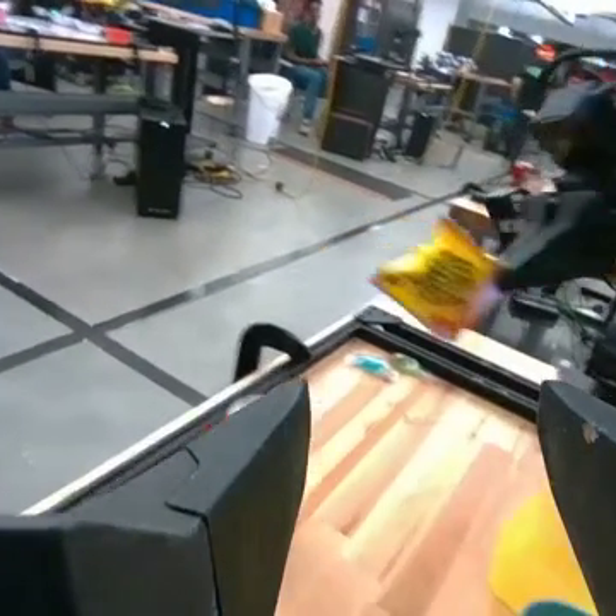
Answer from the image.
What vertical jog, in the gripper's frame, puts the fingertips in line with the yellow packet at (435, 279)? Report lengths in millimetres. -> Down: 34 mm.
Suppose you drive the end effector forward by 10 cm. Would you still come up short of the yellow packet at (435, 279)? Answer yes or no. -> Yes.
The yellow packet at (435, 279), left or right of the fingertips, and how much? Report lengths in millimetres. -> Right: 20 mm.
